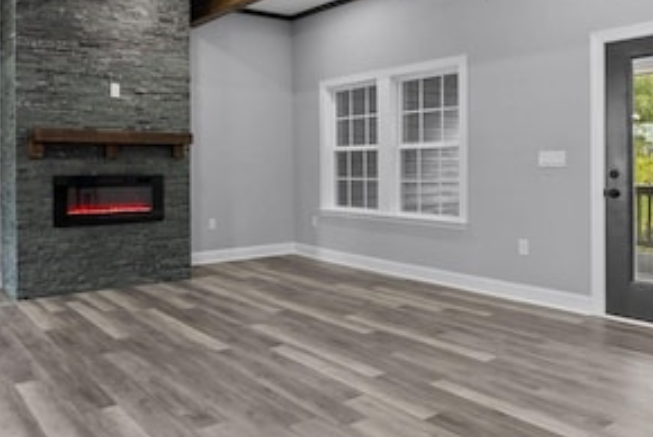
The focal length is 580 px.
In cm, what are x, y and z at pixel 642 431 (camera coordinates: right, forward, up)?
(131, 272, -87)

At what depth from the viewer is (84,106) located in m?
5.03

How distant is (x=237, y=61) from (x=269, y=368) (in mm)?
4402

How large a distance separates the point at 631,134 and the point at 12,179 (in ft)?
16.1

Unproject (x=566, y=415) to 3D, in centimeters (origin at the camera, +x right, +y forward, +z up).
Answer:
(105, 285, -86)

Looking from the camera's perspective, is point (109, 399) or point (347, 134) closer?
point (109, 399)

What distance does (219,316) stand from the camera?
14.4 feet

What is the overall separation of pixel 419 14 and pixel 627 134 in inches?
88.3

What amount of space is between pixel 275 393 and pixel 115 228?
2.99 metres

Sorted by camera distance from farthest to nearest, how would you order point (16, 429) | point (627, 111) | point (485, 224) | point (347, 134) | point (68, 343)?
point (347, 134)
point (485, 224)
point (627, 111)
point (68, 343)
point (16, 429)

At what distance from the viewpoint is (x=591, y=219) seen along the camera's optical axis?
180 inches

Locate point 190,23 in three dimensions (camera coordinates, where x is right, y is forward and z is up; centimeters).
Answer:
(-152, 603, 215)

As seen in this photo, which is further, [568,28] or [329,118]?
[329,118]

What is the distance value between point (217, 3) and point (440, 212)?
122 inches

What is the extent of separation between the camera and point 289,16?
702 cm

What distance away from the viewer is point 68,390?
292cm

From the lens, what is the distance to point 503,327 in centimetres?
426

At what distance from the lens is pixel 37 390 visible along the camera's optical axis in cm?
291

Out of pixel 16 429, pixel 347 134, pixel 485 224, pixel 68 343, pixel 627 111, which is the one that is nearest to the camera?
pixel 16 429

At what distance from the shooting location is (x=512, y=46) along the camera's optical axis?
16.2 feet

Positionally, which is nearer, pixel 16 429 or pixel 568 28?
pixel 16 429

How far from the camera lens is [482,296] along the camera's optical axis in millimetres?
5220

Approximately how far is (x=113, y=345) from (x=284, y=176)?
12.8 feet
